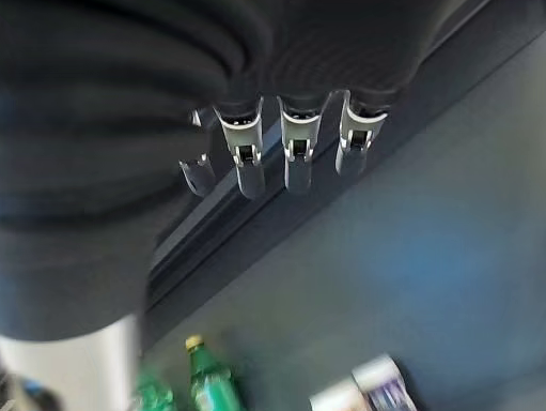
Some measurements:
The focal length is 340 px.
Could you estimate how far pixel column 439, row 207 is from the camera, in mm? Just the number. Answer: 432
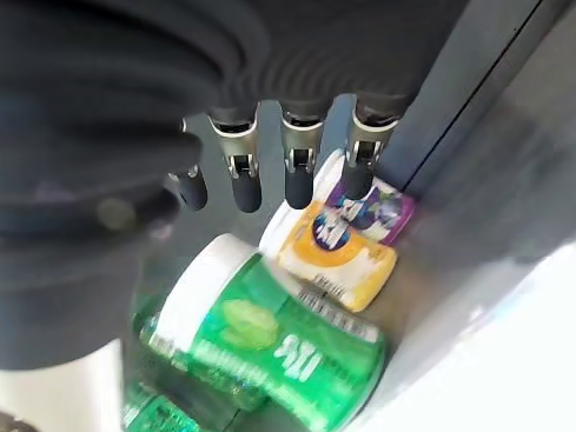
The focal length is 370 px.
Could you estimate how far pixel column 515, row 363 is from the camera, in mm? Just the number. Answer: 98
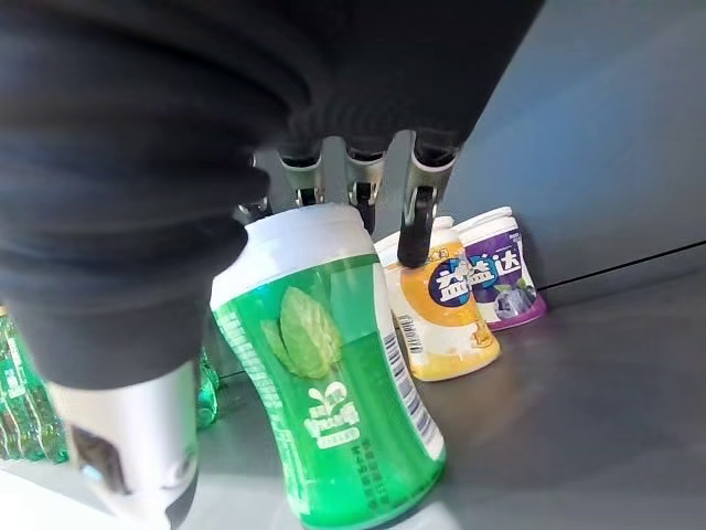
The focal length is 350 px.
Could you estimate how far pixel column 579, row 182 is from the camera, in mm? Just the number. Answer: 273
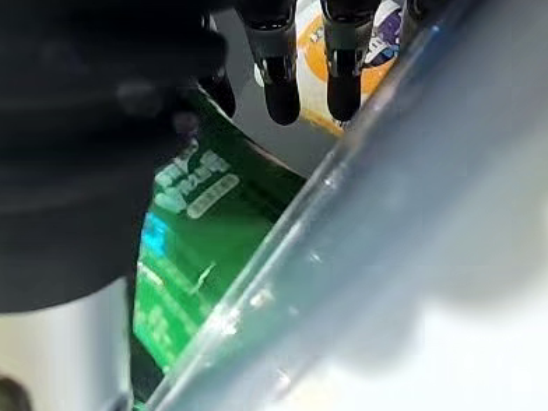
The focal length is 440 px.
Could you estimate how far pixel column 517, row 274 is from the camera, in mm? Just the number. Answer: 63
